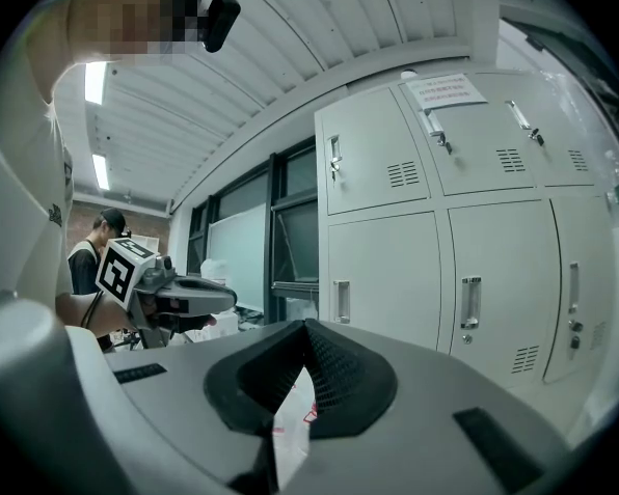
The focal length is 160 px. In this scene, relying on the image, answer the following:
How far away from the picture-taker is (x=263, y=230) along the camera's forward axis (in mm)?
1695

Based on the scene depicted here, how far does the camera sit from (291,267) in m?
1.668

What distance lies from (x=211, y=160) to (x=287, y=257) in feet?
6.200

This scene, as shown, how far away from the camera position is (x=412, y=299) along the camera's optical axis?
11.66 inches

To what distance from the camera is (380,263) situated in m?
0.344

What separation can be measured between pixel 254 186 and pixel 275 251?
3.521 ft

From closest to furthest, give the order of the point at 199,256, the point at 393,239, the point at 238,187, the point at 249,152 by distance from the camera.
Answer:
the point at 393,239 < the point at 249,152 < the point at 238,187 < the point at 199,256

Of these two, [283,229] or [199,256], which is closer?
[283,229]

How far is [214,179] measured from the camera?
81.79 inches

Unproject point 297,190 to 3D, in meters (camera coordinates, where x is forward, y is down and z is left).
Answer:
(1.637, -0.620, 0.127)

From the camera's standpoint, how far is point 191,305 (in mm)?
172

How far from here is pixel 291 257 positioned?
162.3 cm

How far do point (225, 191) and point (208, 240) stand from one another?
2.986 feet

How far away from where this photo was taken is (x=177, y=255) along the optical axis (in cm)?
267.1

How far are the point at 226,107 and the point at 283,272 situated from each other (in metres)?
1.888

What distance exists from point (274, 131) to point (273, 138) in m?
0.099

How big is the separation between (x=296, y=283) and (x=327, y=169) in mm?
1080

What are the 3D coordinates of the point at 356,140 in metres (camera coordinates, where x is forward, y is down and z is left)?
(0.401, -0.315, -0.142)

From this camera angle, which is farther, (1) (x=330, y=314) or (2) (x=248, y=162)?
(2) (x=248, y=162)

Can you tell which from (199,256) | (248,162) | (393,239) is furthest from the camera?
(199,256)

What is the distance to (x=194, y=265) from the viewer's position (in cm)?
276.4

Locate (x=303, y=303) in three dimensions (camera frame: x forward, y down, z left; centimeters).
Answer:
(149.0, 55.0, 5.4)

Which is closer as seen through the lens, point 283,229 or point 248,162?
point 283,229
